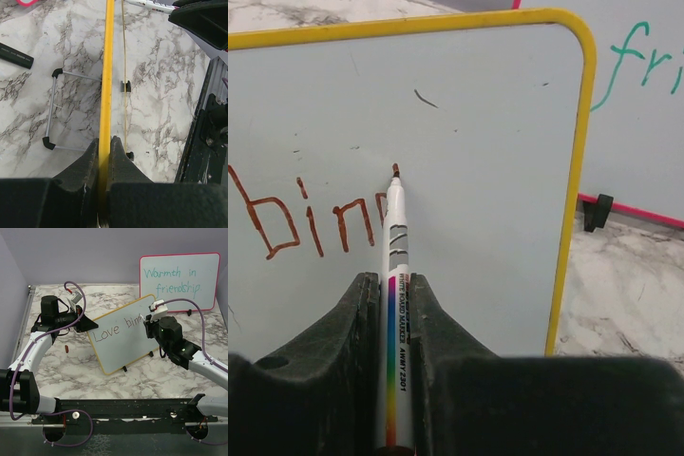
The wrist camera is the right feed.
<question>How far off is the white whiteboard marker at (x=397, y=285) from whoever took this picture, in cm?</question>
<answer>13.4 cm</answer>
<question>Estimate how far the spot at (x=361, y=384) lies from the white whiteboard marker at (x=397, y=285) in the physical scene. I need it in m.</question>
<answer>0.050 m</answer>
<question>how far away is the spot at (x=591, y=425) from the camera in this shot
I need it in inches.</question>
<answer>1.2 in</answer>
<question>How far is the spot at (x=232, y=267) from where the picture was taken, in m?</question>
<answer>0.196 m</answer>
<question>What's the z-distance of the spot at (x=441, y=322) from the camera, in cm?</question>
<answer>9.6 cm</answer>
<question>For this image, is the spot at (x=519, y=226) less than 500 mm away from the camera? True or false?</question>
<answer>true</answer>
